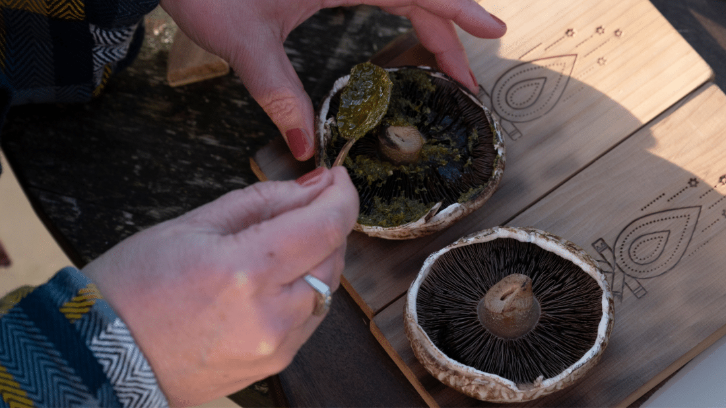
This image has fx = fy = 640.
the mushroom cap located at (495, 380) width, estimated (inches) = 4
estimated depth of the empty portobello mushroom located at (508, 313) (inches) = 12
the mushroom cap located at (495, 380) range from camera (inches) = 12
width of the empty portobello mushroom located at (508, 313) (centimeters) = 11
